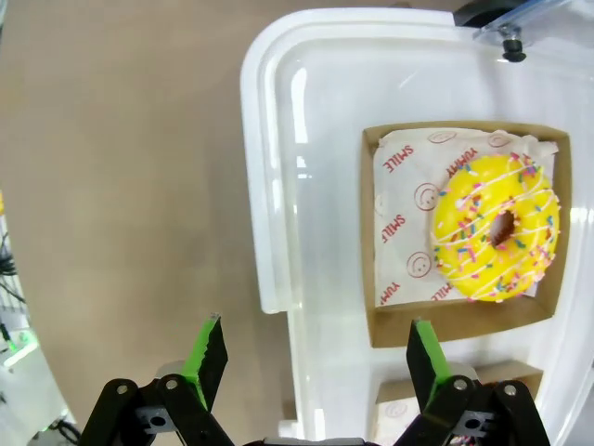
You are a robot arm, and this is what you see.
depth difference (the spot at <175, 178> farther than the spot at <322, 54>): 3.8 cm.
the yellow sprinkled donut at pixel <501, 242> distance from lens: 18.8 cm.
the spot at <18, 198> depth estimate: 22.6 cm.
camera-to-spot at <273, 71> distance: 17.3 cm.
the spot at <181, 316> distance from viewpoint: 23.9 cm.
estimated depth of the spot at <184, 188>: 21.6 cm.
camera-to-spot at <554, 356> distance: 22.8 cm.
